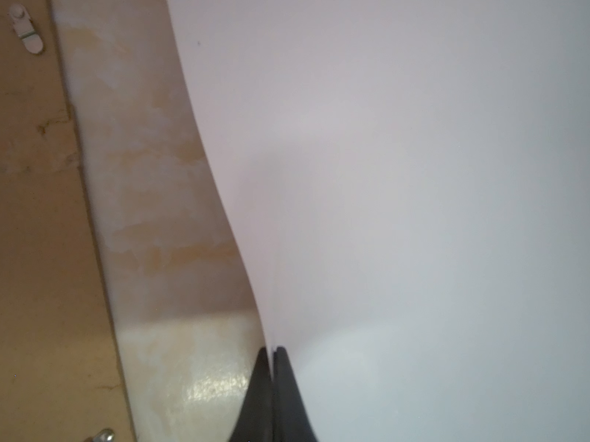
Q: what is distance between the spot at column 40, row 344 and the spot at column 163, row 108
Give it in m.
A: 0.127
Q: Along the viewing direction, how far away is the spot at column 40, row 344? Give it in m.
A: 0.110
Q: what is distance of the spot at column 23, row 239 to the camera
Give it in m.
A: 0.108
Q: What distance is the spot at column 73, row 69 from the camera at? Give it in m.
A: 0.113
Q: Now find how far the spot at column 73, row 69 is from the spot at column 52, row 53. Give it in m.
A: 0.011
Q: How far from the camera would you say the spot at column 181, row 408 is? Give it in m.
A: 0.128
Q: How far is the spot at column 181, row 408 to the spot at column 23, row 239? Give it in m.
A: 0.113
